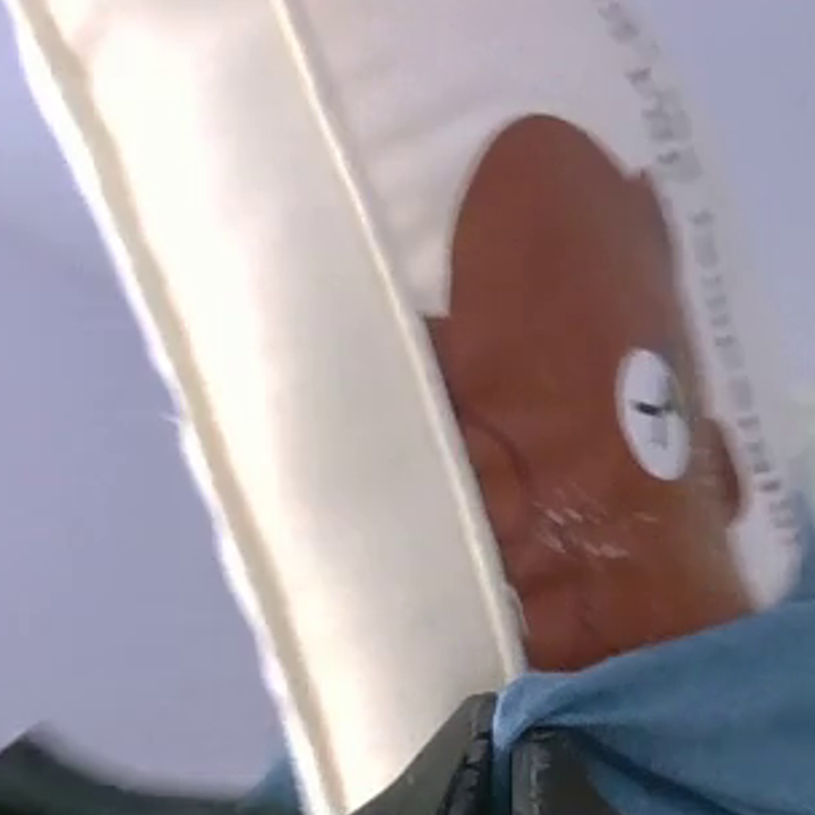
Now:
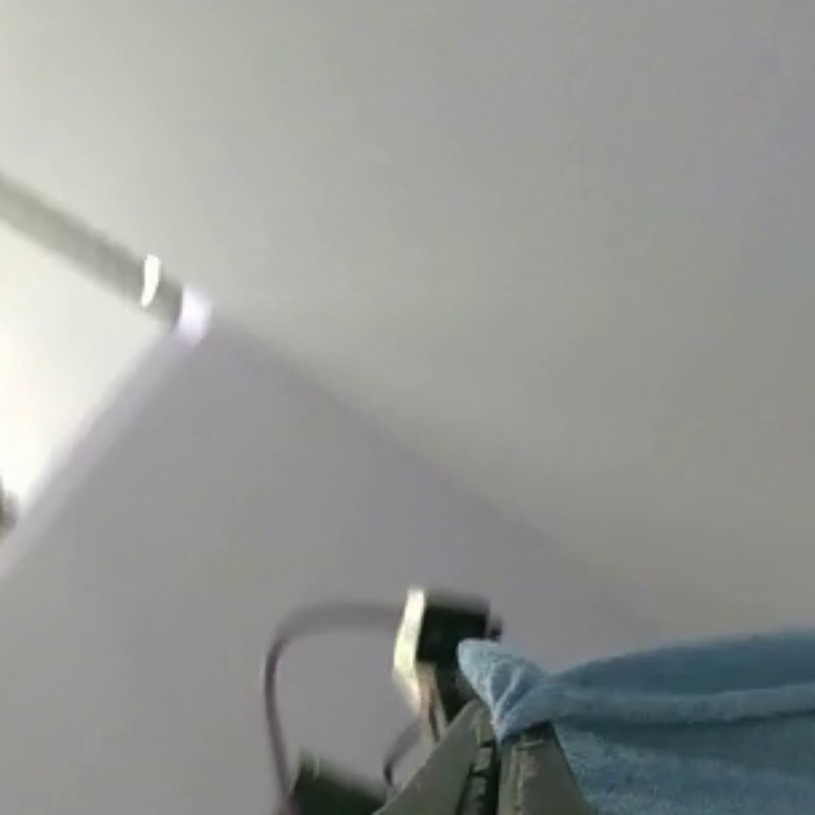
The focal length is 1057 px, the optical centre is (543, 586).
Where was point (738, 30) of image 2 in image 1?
out of view
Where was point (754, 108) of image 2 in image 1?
out of view
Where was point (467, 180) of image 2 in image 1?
out of view
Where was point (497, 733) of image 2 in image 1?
on the gripper
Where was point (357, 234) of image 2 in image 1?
out of view
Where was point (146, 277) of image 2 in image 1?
out of view
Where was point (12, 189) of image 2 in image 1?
out of view
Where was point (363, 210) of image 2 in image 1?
out of view
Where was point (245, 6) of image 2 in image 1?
out of view
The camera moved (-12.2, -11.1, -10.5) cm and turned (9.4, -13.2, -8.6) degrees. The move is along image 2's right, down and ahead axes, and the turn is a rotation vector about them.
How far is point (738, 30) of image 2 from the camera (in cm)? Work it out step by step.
Match in image 1: out of view, so can't triangulate
Estimated depth ≈ 52.9 cm
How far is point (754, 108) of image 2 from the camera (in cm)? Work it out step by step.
Match in image 1: out of view, so can't triangulate
Estimated depth ≈ 56.2 cm
